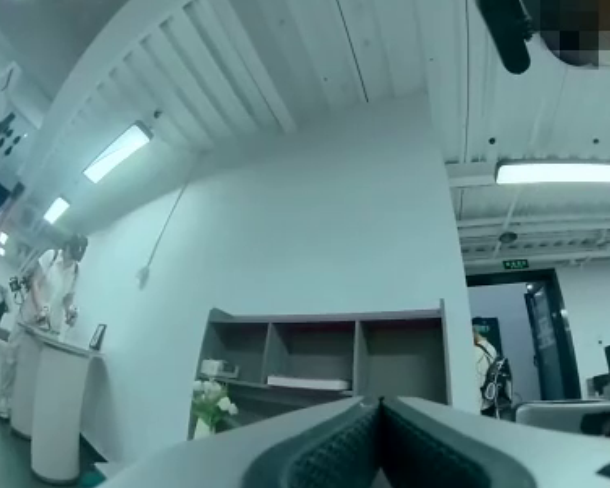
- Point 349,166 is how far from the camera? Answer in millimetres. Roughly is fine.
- ~1322 millimeters
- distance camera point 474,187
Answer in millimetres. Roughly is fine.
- ~1968 millimeters
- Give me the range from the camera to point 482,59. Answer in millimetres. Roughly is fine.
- ~1131 millimeters
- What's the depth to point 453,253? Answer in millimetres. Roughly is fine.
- ~777 millimeters
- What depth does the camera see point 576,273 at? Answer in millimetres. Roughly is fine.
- ~2035 millimeters
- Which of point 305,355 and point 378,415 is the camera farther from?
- point 305,355
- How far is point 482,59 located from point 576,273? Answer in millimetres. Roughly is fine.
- ~3199 millimeters
